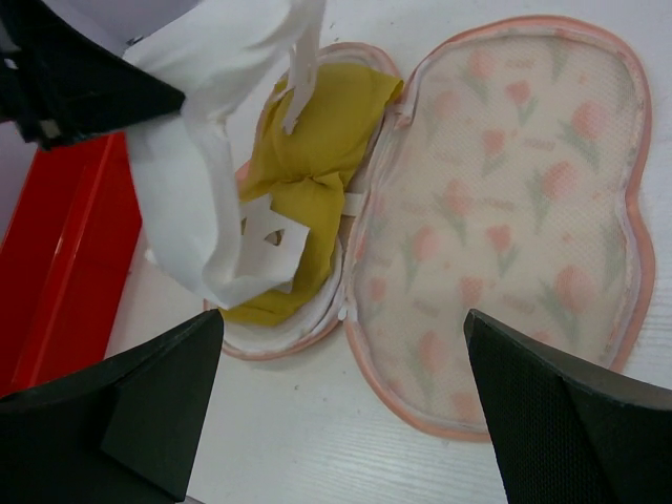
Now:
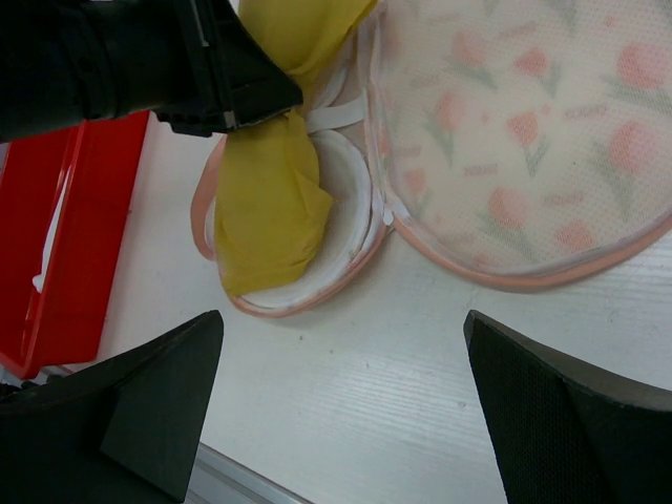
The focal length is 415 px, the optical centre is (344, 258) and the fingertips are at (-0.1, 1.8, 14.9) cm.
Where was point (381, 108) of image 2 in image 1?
[371, 215]
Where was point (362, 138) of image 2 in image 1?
[347, 235]
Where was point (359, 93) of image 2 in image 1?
[362, 191]
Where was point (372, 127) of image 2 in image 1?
[358, 229]
